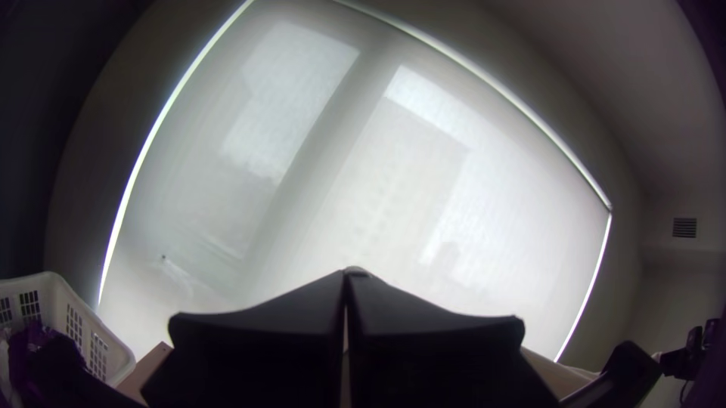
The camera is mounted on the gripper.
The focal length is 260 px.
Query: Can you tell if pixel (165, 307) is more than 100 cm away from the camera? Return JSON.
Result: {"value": false}
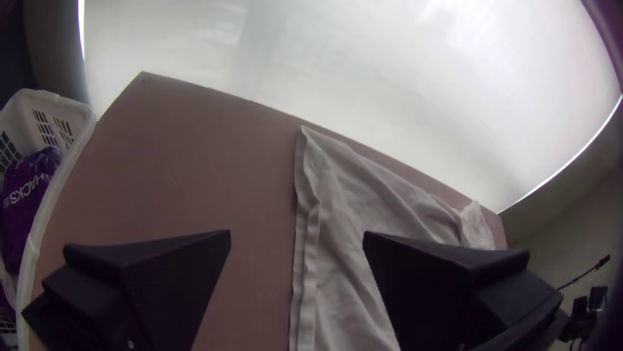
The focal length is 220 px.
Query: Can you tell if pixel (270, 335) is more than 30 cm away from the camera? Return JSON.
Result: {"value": false}
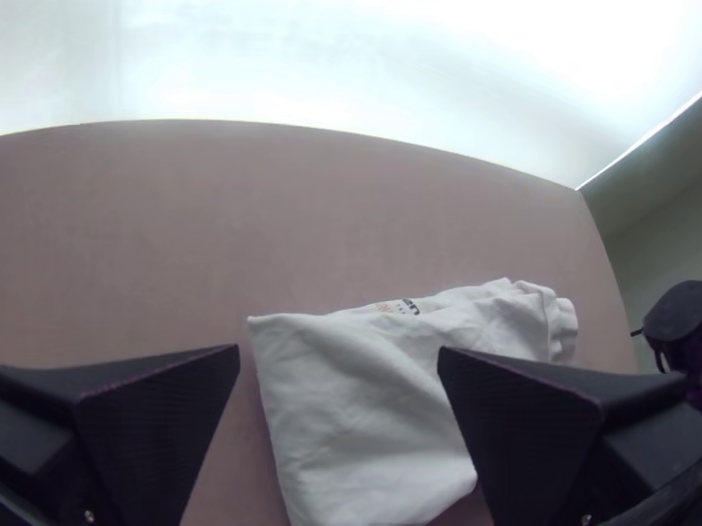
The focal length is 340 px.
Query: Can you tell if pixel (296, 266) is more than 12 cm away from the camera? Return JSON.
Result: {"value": true}
